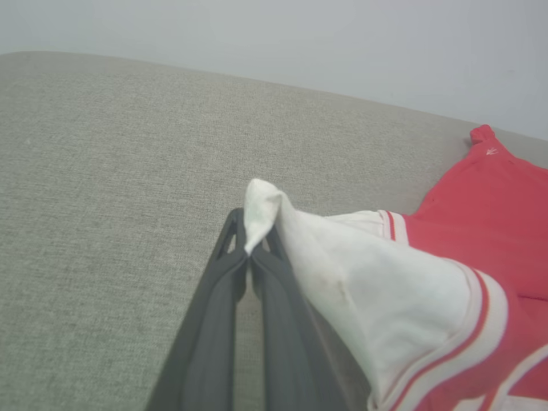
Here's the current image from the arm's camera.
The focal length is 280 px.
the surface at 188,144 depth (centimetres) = 24
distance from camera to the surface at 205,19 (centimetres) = 49
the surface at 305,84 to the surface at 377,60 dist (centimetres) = 15
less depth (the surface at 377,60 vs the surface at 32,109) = surface at 32,109
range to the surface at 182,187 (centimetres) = 20
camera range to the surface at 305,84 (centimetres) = 59
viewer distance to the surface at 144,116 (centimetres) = 25
